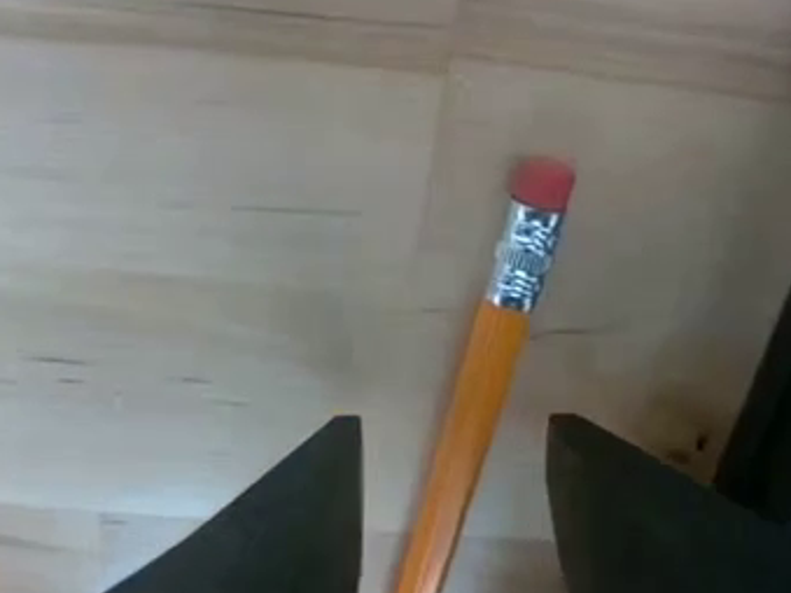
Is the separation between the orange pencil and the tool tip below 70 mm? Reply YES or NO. YES
